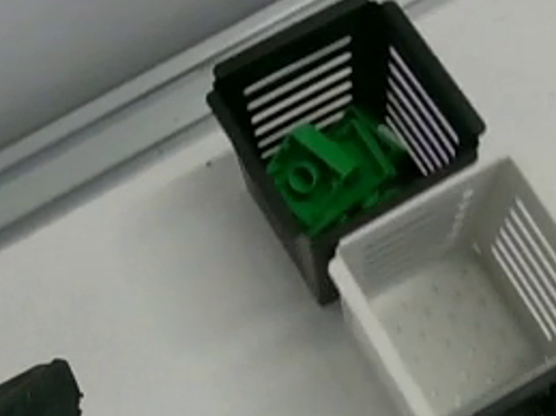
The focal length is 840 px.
Question: what is distance of the bare white container located at <477, 290> to the camera
Answer: 40 cm.

Question: Tell me how far into the scene the spot at <546, 374> sits, measured from the camera.
Answer: 28 cm.

Question: Tell me the distance between the camera and the back rail located at <86, 172>.
Answer: 45 cm.

Question: please estimate depth for the spot at <288, 314>
Answer: 41 cm.

Question: Check: the spot at <151, 279> nearer than 90 cm to camera?
Answer: Yep.

Question: Depth of the spot at <20, 412> from the viewer?
Answer: 13 cm.

